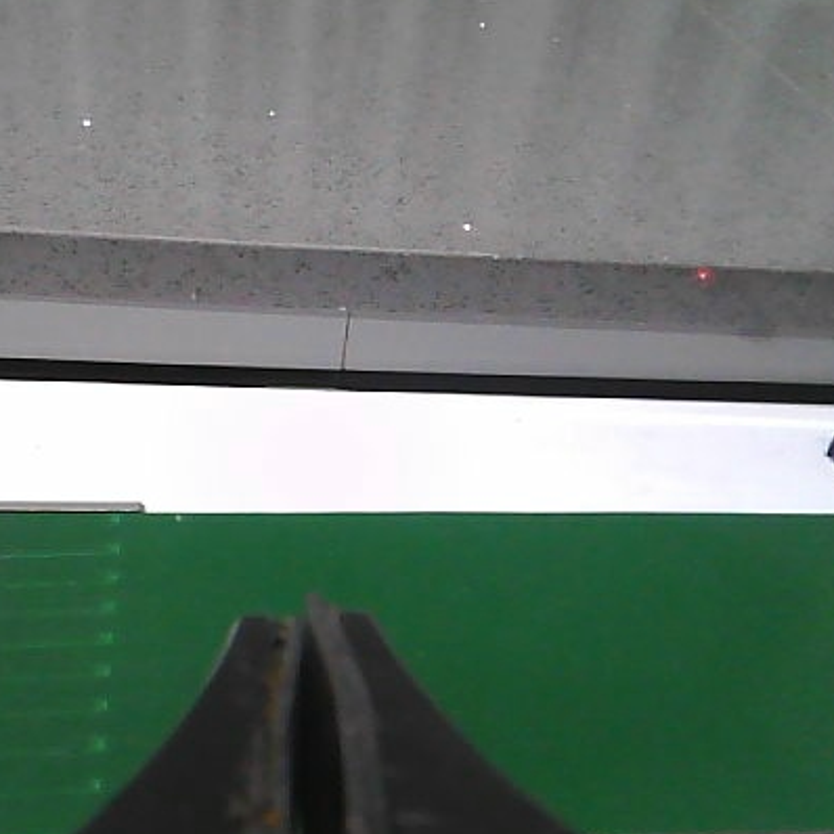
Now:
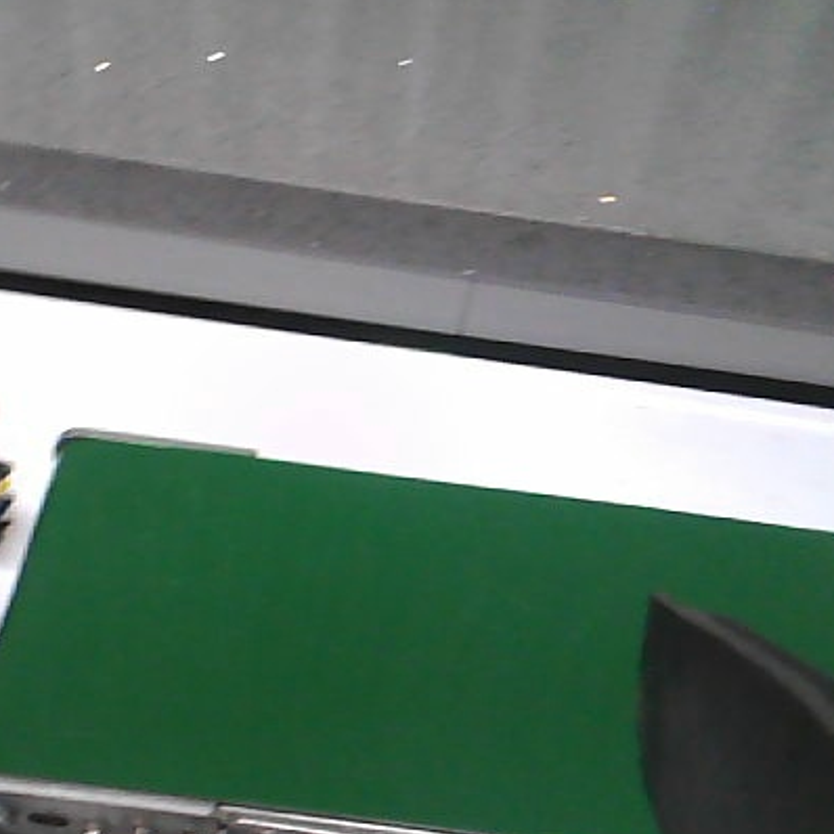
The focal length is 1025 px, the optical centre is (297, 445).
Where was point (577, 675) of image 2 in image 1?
[465, 688]
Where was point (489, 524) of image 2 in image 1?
[374, 552]
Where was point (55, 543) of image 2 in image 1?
out of view
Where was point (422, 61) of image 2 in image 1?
[288, 111]
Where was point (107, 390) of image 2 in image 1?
[0, 461]
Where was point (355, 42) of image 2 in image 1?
[217, 99]
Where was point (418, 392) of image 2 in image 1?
[309, 430]
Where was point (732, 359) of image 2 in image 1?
[603, 366]
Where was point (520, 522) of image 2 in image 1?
[404, 546]
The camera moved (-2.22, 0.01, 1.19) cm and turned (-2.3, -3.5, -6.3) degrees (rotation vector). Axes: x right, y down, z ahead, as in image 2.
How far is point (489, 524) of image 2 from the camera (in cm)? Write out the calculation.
In image 1: (374, 552)
Lens distortion: small
Without the rotation = (374, 552) rotated by (2.3, 3.5, 6.3) degrees = (427, 522)
Disparity in x = 427 − 489 = -62 px
Pixels from centre = 427 − 297 = 130 px
Depth = (focal length × move right − pixels from centre × move ahead) ÷ disparity = (1025 × (-2.22) − 130 × 1.19) ÷ (-62) = (-2275.5 − 154.7) ÷ (-62) = -2430.2 ÷ (-62) = 39.2 cm
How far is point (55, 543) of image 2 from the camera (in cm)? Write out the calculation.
In image 1: out of view, so can't triangulate
Estimated depth ≈ 36.4 cm
